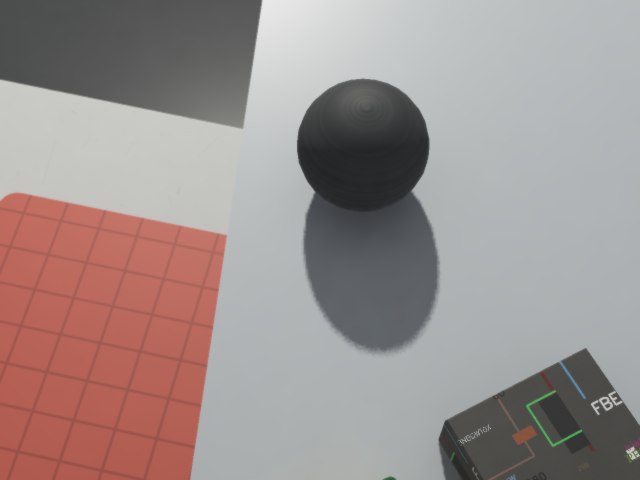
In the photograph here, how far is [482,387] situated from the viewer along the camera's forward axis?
54.3 centimetres

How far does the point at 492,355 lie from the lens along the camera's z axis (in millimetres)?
551

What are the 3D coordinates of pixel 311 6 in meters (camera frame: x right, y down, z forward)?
(-0.005, -0.135, 0.653)

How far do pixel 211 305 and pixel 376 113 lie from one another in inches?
14.80

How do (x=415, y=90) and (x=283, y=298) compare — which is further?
(x=415, y=90)

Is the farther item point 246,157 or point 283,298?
point 246,157

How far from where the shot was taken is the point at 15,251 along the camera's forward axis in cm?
89.8

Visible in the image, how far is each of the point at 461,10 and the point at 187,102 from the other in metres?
1.174

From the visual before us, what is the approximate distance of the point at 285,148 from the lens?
60.6cm

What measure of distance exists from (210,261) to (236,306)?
0.340 metres

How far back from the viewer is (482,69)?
24.96 inches

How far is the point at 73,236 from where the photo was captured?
2.971 ft

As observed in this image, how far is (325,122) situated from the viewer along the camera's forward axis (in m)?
0.542

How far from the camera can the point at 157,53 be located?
183.3 centimetres

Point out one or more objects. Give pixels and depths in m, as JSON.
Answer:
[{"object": "ball", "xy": [363, 145], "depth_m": 0.535}]

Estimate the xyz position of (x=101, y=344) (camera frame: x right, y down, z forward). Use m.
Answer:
(-0.167, 0.080, 0.861)

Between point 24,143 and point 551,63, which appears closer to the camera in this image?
point 551,63

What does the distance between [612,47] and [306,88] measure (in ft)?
0.582
